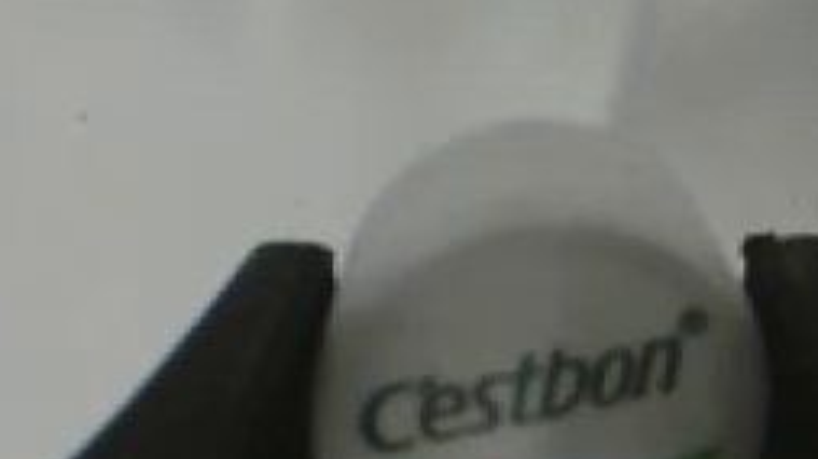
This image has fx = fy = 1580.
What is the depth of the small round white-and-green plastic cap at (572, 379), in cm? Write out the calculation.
Actual span ≈ 2.8 cm
Edges: (329, 339), (763, 411)
Span in the image = √((763 − 329)² + (411 − 339)²) = 440 px
Depth = focal length × actual span / span in the image = 1580 × 2.8 / 440 = 10.1 cm
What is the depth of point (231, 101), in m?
0.145
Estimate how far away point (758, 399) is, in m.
0.103
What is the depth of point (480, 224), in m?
0.099
